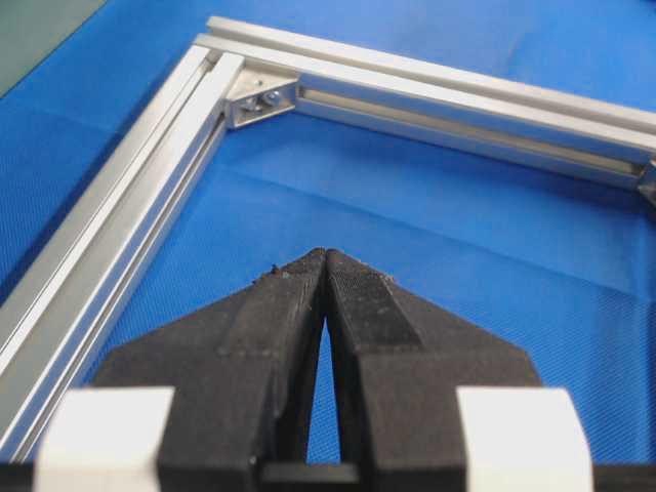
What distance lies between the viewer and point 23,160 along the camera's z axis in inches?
12.31

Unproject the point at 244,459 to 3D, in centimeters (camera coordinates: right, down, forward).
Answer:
(-0.7, 2.1, 6.2)

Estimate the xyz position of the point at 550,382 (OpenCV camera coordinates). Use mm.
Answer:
(92, 55, 256)

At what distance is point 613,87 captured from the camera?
15.20 inches

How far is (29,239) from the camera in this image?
28.3 cm

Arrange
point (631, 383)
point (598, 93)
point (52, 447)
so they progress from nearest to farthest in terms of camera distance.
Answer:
point (52, 447)
point (631, 383)
point (598, 93)

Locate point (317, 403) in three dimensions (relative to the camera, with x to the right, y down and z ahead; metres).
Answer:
(0.001, 0.060, 0.241)

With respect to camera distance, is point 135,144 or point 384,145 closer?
point 135,144

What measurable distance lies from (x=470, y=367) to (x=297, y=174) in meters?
0.25

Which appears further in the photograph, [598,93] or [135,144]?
[598,93]

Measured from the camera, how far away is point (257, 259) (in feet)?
0.93

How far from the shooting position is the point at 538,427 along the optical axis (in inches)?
2.58

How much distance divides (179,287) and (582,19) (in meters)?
0.33

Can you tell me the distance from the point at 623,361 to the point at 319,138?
176 mm

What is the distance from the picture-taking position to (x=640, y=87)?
0.39 metres

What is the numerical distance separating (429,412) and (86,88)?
32.9 centimetres

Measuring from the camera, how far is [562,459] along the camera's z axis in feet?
0.21

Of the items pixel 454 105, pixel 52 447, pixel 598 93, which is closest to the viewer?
pixel 52 447

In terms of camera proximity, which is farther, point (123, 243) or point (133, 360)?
point (123, 243)

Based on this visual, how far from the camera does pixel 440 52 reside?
0.40 m

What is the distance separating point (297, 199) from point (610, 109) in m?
0.16

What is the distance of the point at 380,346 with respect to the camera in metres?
0.08

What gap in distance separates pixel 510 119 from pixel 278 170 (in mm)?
116
